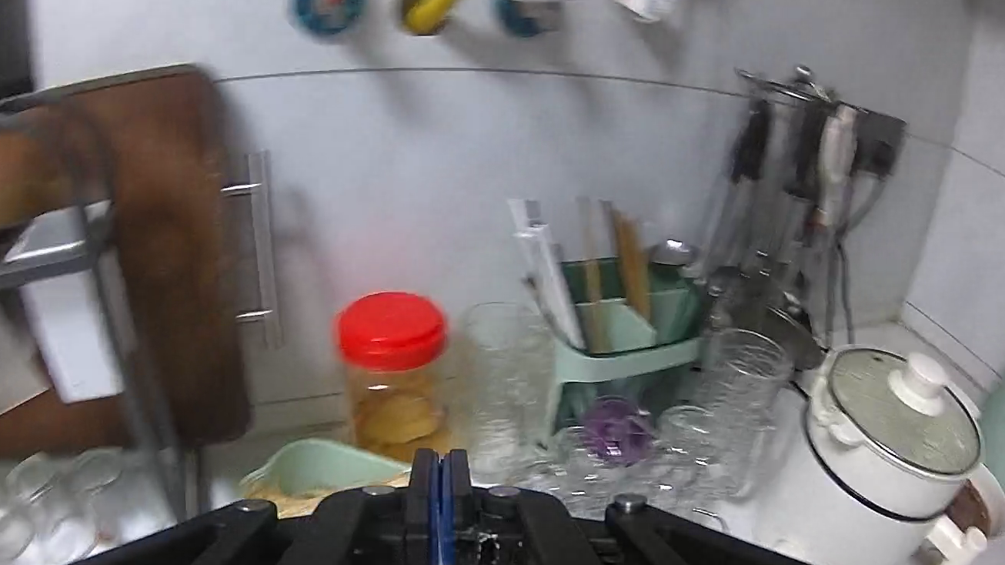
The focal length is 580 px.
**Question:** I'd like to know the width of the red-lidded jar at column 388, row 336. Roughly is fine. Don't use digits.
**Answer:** Seventy-nine millimetres.

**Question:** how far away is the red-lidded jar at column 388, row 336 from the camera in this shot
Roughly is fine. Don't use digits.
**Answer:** Four hundred sixty-seven millimetres.

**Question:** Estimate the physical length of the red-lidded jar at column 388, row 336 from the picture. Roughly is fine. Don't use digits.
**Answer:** One hundred forty-eight millimetres.

